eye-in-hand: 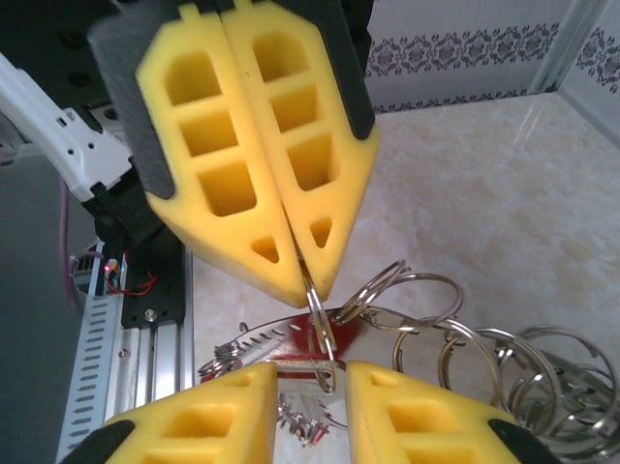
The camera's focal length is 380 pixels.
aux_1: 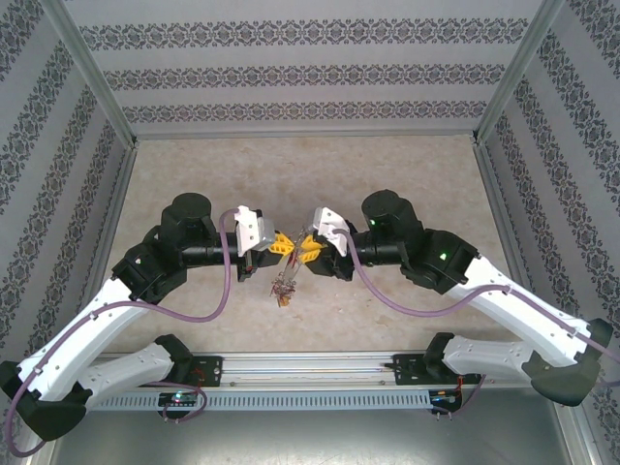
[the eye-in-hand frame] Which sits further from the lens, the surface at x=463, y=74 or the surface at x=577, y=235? surface at x=463, y=74
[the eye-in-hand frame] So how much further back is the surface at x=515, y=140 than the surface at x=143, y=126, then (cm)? 57.5
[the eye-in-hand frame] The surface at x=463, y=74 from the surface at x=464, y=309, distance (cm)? 51.8
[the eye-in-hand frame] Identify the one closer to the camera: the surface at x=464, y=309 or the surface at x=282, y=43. surface at x=282, y=43
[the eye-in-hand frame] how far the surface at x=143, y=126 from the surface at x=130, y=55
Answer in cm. 1.5
